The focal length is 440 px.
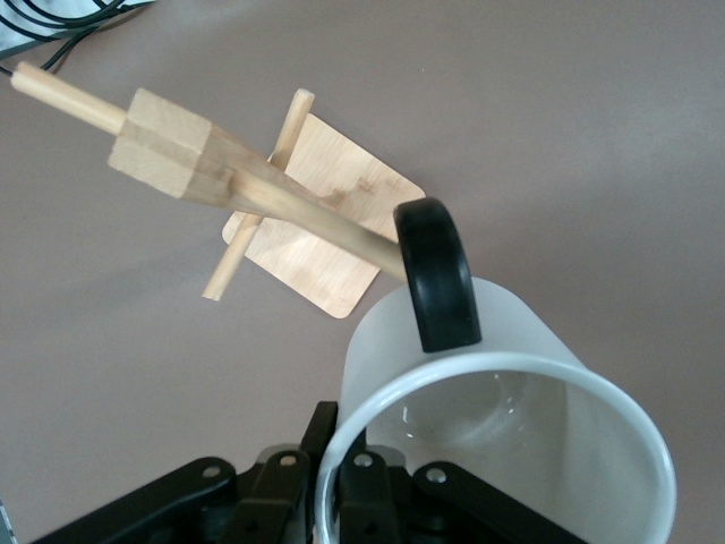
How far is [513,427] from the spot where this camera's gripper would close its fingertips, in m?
0.086

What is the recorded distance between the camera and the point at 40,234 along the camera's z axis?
48.5cm

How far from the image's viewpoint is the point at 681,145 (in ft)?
1.463

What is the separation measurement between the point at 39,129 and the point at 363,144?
0.356 metres

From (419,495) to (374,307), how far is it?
9.1 centimetres

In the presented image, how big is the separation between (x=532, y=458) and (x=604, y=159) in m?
0.376

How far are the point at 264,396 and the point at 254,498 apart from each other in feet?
1.332

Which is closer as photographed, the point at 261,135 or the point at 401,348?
the point at 401,348

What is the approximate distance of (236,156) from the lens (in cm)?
14.9

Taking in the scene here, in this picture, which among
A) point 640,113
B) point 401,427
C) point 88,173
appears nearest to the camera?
point 401,427

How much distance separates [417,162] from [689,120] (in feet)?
0.916

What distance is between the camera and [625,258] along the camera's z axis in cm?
45.6

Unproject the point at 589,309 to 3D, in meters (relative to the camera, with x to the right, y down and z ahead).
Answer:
(0.236, 0.035, 0.462)

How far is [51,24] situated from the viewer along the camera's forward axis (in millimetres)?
463

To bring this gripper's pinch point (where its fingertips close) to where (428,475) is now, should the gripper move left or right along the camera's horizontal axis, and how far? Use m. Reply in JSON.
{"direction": "right", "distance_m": 0.026}

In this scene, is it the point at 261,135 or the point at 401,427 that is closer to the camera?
the point at 401,427

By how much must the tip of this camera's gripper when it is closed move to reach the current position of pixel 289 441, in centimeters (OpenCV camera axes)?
(-7.5, 12.1, 32.3)

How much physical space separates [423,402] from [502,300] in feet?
0.239

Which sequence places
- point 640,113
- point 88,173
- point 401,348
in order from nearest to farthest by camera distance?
point 401,348 < point 640,113 < point 88,173

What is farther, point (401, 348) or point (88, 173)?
point (88, 173)

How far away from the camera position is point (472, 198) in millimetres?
460

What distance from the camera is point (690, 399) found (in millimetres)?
463

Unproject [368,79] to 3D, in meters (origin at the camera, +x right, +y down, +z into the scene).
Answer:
(0.003, -0.205, 0.456)

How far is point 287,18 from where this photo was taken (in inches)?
17.96

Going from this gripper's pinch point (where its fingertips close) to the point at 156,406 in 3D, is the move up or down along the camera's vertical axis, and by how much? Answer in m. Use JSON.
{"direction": "down", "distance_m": 0.084}

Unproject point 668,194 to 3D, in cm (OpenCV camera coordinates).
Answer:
(31.3, -8.5, 45.0)

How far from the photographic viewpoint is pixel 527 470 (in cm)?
18.2
